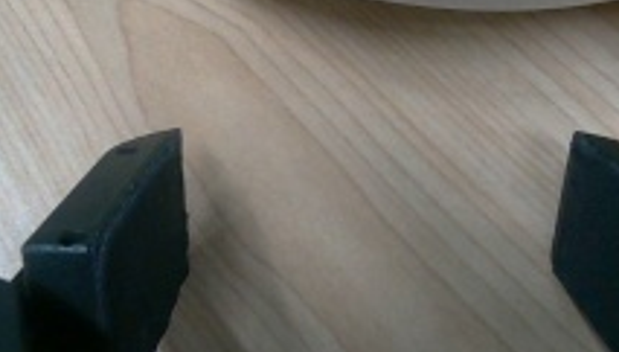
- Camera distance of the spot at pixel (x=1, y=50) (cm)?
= 12.6
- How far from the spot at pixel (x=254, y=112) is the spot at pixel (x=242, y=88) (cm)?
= 0.6
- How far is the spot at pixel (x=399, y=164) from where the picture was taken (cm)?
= 11.4
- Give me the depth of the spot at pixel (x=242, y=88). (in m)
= 0.121
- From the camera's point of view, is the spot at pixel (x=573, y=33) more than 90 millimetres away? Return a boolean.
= true
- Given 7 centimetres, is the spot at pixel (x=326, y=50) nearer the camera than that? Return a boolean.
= false
